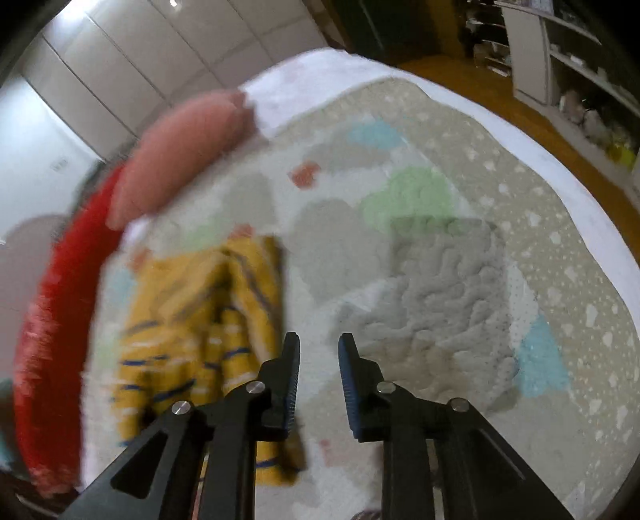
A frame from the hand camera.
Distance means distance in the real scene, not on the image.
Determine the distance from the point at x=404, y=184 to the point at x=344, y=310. 133 millimetres
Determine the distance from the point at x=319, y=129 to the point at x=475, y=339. 346 millimetres
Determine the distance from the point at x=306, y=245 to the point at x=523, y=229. 200 millimetres
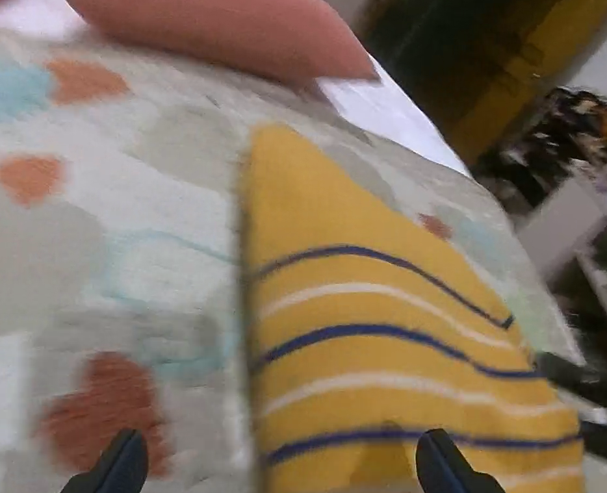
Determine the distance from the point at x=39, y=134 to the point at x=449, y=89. 3066 millimetres
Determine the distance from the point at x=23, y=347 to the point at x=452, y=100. 3116 millimetres
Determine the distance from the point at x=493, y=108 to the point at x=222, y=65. 2507 millimetres
